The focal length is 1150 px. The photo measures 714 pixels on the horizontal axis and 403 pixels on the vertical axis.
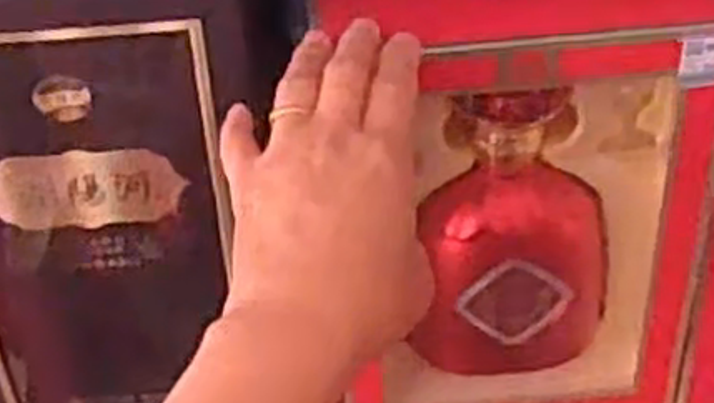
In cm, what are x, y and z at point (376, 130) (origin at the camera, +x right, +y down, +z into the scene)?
(0.7, -2.6, 43.1)

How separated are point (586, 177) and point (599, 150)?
16 millimetres

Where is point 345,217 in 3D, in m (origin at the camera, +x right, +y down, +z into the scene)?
(-0.004, 0.005, 0.403)

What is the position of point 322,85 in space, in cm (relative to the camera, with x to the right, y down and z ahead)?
(-1.4, -4.5, 44.9)

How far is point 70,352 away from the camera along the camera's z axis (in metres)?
0.654

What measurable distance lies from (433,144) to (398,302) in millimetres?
169

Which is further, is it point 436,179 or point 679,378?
point 679,378

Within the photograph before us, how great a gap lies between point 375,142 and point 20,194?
0.674 feet

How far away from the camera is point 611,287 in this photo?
63.9cm

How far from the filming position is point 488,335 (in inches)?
24.80

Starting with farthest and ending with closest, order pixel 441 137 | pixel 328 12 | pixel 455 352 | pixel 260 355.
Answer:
pixel 455 352 → pixel 441 137 → pixel 328 12 → pixel 260 355

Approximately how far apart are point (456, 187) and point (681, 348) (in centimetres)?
16.3

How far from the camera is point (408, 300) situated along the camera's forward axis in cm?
42.4

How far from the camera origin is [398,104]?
444 millimetres

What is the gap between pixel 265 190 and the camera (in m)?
0.425

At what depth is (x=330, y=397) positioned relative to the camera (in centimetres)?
37.6

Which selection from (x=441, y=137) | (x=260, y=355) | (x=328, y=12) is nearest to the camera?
(x=260, y=355)

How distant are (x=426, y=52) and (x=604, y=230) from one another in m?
0.193

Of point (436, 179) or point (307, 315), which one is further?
point (436, 179)

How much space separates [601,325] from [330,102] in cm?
26.8

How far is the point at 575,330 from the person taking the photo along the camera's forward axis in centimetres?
63.7

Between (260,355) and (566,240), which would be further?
(566,240)

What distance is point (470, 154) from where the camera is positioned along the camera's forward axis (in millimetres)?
579
